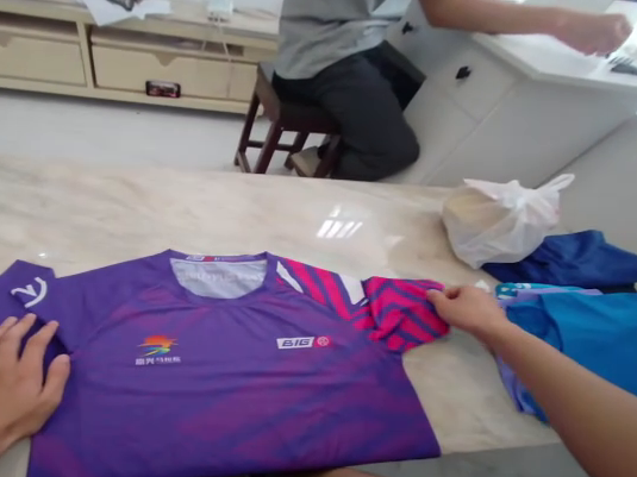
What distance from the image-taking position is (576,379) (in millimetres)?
369

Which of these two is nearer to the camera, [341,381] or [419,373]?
[341,381]

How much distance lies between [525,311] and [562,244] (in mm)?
302

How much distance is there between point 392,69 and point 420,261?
1.113 m

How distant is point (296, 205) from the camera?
2.598 feet

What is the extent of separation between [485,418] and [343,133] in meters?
1.031

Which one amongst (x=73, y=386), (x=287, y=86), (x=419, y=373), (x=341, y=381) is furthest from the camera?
(x=287, y=86)

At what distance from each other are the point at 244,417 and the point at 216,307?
19.8 centimetres

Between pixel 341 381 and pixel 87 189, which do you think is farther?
pixel 87 189

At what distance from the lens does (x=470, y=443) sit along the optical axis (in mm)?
458

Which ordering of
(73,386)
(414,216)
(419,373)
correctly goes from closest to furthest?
(73,386) → (419,373) → (414,216)

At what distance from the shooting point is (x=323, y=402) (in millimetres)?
432

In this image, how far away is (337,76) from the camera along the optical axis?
1.156 m

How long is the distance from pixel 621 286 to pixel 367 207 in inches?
19.35

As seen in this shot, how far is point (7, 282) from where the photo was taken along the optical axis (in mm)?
412

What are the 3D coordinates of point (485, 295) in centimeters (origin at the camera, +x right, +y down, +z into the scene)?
(22.1, 10.9, 56.3)

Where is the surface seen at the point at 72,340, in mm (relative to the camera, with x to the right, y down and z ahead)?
(-298, 161, 380)

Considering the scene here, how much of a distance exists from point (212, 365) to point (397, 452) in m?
0.261

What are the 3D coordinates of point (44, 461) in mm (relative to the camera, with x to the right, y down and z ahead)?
(-263, 287, 266)

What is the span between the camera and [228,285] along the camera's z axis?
0.538m

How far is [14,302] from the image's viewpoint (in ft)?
1.294

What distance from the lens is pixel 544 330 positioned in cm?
59.1
